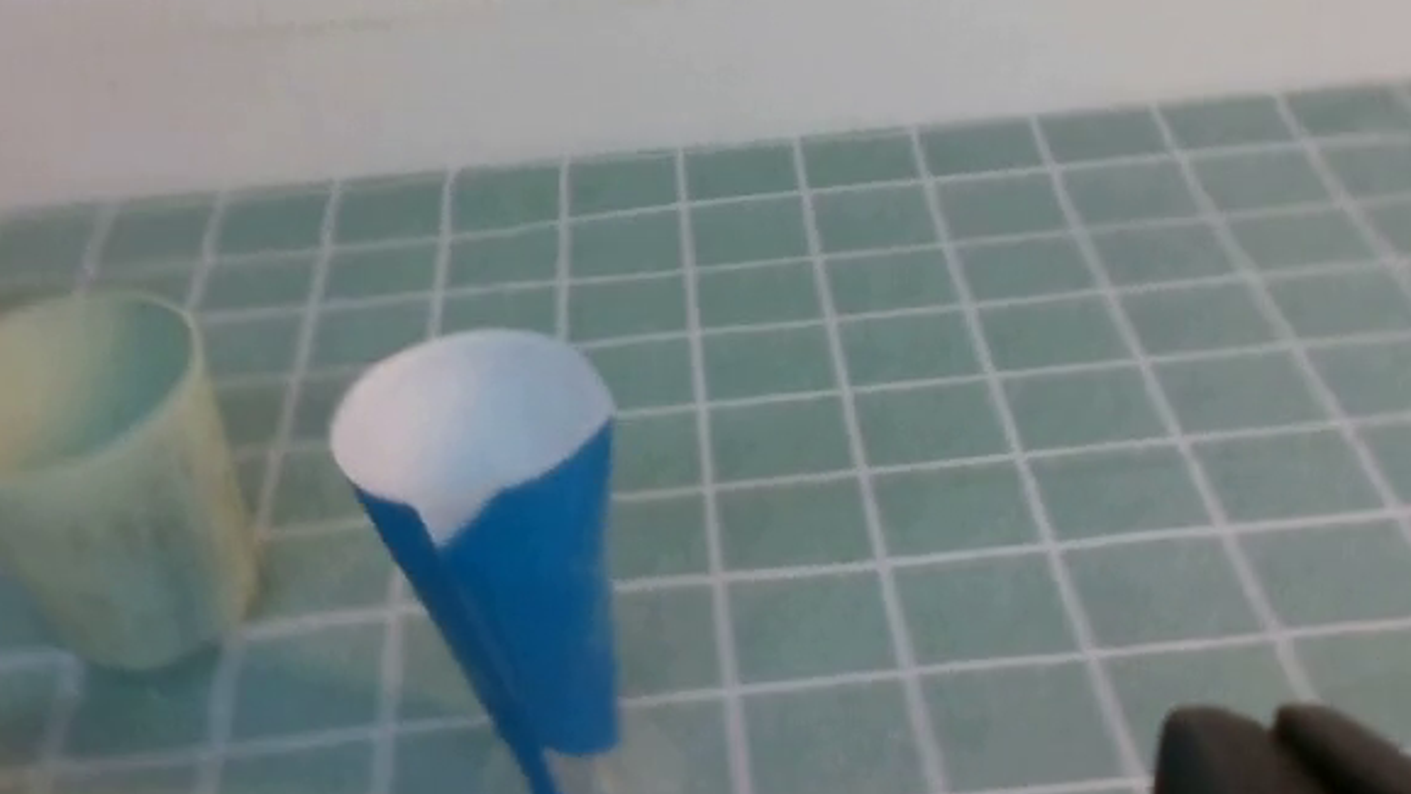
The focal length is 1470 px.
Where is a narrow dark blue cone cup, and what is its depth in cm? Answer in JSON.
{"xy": [472, 440], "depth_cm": 33.9}
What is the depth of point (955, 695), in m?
0.407
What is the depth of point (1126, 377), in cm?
50.4
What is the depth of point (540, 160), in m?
0.644
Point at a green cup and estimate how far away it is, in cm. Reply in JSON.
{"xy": [72, 436], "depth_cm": 45.0}
